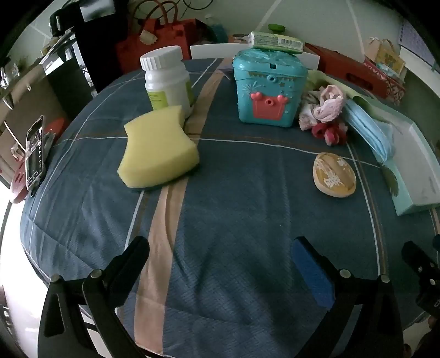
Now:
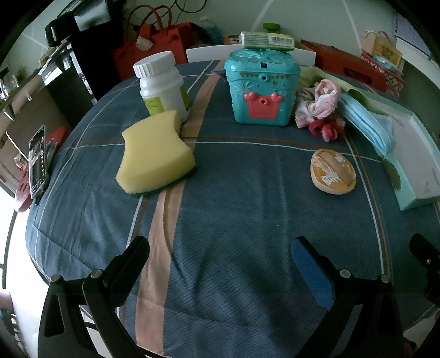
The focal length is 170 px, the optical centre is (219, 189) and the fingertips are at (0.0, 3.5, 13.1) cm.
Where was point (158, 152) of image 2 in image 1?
[163, 147]
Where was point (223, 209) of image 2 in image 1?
[226, 207]
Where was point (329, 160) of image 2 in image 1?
[331, 164]
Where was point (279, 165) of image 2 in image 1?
[282, 166]
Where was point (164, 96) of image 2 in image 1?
[169, 91]
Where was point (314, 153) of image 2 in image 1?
[317, 156]
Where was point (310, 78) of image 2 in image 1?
[315, 82]
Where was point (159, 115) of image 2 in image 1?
[163, 110]
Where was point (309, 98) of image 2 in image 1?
[314, 102]
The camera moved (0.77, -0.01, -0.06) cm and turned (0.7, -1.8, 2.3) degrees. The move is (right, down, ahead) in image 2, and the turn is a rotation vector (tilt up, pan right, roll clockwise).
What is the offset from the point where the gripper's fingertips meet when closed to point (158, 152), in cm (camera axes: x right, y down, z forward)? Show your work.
Match in image 1: (163, 147)
Lens distortion: small
Without the rotation = (163, 147) rotated by (-0.7, 1.8, -2.3) degrees = (167, 152)
Disparity in x = 167 - 158 = 9 px, too small to triangulate
Estimated depth ≈ 14.5 cm
Right of the camera ≈ -5.5 cm
Down from the camera ≈ -3.4 cm
Offset = (right, down, depth) - fingertips = (-5.5, -3.4, 14.5) - (0.0, 3.5, 13.1) = (-5.5, -6.9, 1.4) cm
Would closing now pinch that exact spot? no
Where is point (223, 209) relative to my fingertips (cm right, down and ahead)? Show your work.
Match in image 1: (226, 207)
Lens distortion: small
Without the rotation = (226, 207) rotated by (-0.7, 1.8, -2.3) degrees = (232, 209)
Disparity in x = 232 - 223 = 9 px, too small to triangulate
Estimated depth ≈ 14.2 cm
Right of the camera = (x - centre x) · depth / focal length = (223 - 219) · 14.2 / 170 = 0.3 cm
Down from the camera = (y - centre y) · depth / focal length = (209 - 189) · 14.2 / 170 = 1.7 cm
Offset = (right, down, depth) - fingertips = (0.3, 1.7, 14.2) - (0.0, 3.5, 13.1) = (0.3, -1.8, 1.1) cm
Would closing now pinch that exact spot? no
